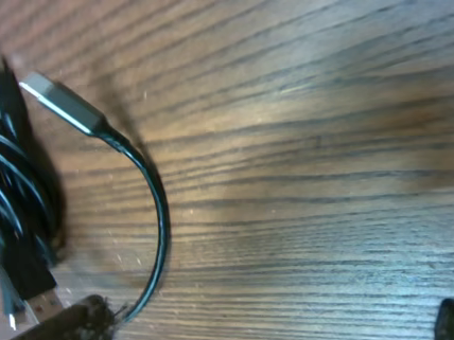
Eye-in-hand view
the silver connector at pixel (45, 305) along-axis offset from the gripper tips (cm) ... 6
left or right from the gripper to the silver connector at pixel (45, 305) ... left
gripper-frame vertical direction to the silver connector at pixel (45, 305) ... down
